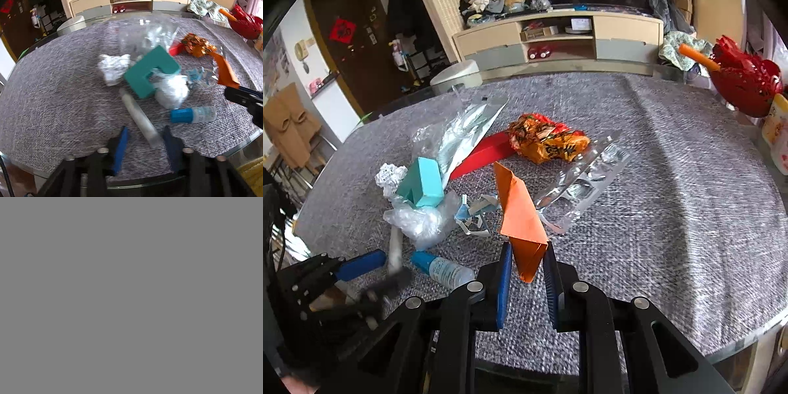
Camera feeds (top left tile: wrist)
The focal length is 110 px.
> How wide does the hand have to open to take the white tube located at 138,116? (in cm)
about 1.5 cm
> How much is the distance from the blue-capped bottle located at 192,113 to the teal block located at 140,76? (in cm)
about 7.3 cm
